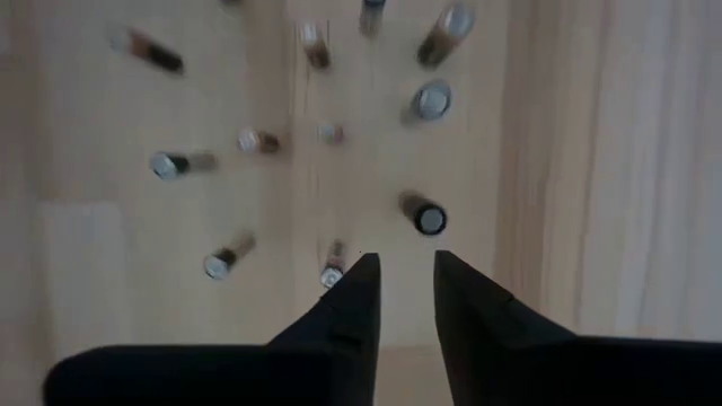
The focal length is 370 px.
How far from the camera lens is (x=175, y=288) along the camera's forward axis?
0.648 ft

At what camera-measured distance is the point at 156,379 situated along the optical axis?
3.6 centimetres

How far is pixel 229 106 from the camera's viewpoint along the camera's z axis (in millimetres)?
186

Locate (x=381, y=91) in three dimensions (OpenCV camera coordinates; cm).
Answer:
(0.9, -5.8, 18.8)

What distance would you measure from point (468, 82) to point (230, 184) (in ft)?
0.44

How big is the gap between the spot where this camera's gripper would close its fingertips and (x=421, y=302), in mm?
103

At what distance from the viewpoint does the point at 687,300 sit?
0.684 feet

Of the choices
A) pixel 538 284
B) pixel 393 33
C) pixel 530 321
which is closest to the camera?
pixel 530 321

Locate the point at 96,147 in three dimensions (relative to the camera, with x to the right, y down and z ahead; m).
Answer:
(-0.137, -0.030, 0.187)

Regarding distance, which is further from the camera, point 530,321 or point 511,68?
point 511,68

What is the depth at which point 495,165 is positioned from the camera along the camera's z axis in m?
0.19

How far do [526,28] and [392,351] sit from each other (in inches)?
7.32

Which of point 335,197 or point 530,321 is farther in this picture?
point 335,197

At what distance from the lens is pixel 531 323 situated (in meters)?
0.06

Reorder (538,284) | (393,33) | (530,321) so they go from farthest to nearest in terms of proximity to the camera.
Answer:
(538,284) > (393,33) > (530,321)

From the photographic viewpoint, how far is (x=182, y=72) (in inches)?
7.21

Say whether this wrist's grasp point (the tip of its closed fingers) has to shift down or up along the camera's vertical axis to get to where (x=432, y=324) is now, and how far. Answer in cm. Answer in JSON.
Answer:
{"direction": "down", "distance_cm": 4.8}

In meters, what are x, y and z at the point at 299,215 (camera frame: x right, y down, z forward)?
(-0.034, 0.005, 0.195)

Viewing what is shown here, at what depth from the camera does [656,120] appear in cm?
19.4

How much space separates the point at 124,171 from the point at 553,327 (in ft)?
0.67

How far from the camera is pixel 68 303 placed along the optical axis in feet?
0.65

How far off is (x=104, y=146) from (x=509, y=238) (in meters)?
0.22

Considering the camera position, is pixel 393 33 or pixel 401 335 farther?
pixel 401 335

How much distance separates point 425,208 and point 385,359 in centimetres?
10.6

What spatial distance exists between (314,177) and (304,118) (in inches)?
1.20

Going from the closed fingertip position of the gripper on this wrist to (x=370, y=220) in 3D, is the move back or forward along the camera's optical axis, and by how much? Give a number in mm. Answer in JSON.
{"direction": "forward", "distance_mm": 87}

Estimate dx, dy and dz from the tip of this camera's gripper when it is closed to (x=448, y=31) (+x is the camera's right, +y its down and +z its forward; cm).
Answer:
(2.1, -8.4, 2.8)
